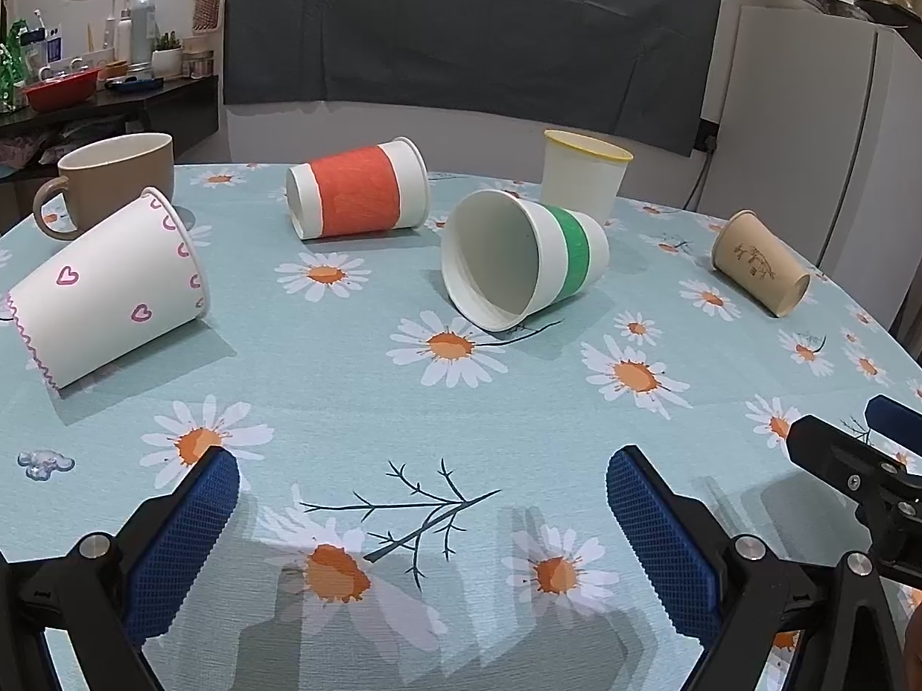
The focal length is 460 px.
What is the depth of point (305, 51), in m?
0.836
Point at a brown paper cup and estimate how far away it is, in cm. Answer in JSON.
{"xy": [761, 262], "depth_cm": 31.6}
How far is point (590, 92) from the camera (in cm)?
90.4
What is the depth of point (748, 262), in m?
0.327
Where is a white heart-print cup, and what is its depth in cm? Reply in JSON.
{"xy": [113, 288], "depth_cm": 16.5}
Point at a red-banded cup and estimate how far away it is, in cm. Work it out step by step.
Pixel: (359, 199)
Edges: (350, 151), (366, 235)
Apparent size = √((366 − 350)² + (235 − 151)²) = 86 px
Real size ≈ 6.2 cm
Distance = focal length × real size / apparent size = 460 × 6.2 / 86 = 33.2 cm
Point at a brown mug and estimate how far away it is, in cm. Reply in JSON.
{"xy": [117, 184], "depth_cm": 26.5}
